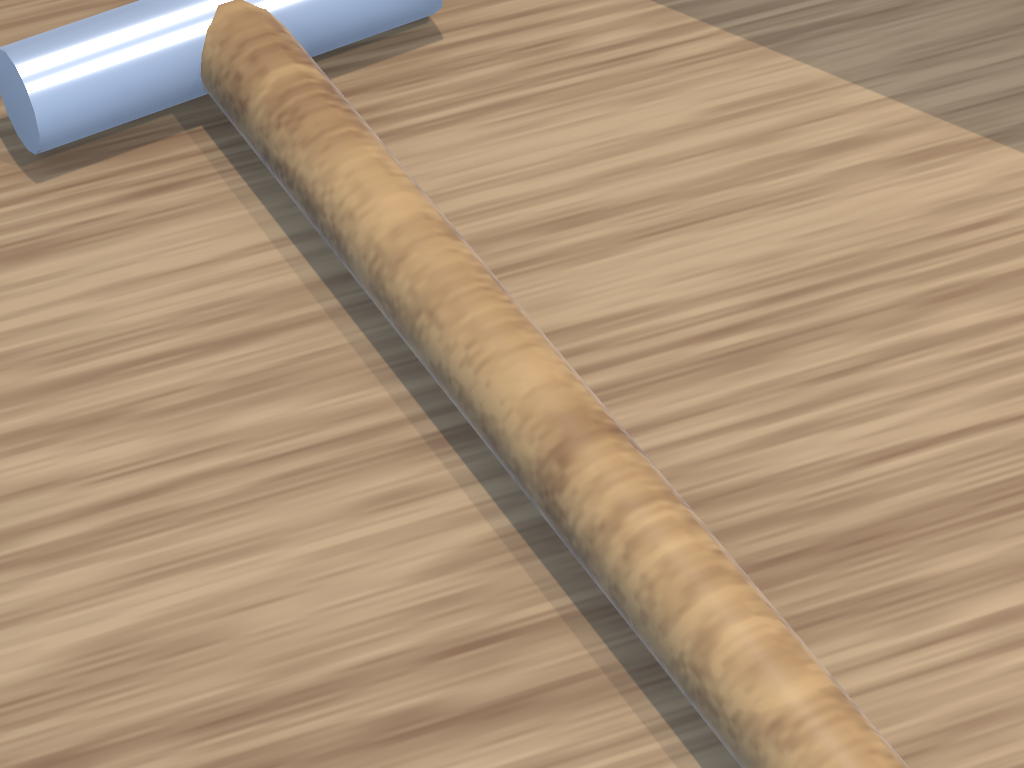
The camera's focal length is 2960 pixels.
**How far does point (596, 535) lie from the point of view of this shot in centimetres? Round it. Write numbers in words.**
Sixty centimetres

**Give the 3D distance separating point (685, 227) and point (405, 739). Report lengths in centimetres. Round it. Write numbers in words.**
Seventeen centimetres

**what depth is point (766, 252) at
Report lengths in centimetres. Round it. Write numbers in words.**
Sixty-nine centimetres

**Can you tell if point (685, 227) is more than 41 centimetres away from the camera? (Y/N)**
Y

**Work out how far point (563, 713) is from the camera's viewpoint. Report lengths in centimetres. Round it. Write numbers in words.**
Sixty centimetres

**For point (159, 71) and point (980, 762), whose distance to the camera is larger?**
Point (159, 71)

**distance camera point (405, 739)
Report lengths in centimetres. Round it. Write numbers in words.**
Fifty-nine centimetres

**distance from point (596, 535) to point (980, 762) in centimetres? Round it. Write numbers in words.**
Nine centimetres

